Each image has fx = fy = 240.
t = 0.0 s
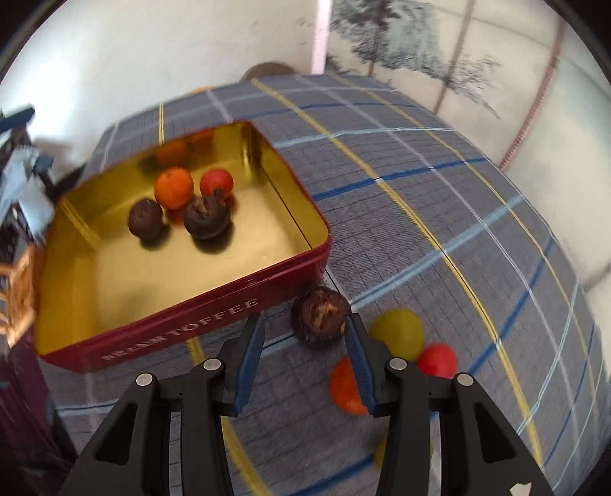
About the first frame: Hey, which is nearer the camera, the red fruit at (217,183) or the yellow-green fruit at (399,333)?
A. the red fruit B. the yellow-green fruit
B
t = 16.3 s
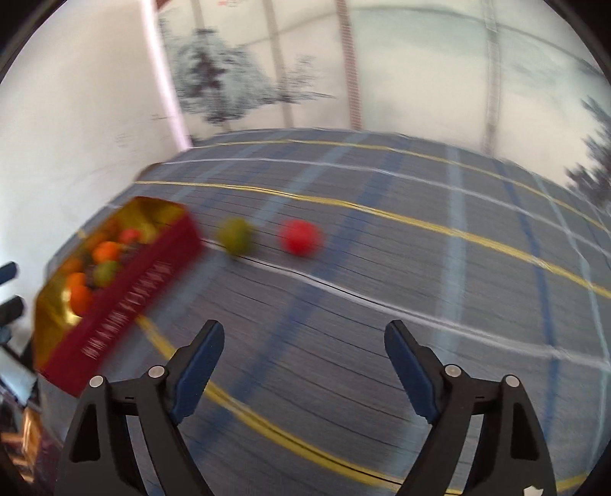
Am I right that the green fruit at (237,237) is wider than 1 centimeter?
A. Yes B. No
A
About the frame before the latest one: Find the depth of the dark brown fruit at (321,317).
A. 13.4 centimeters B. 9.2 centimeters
A
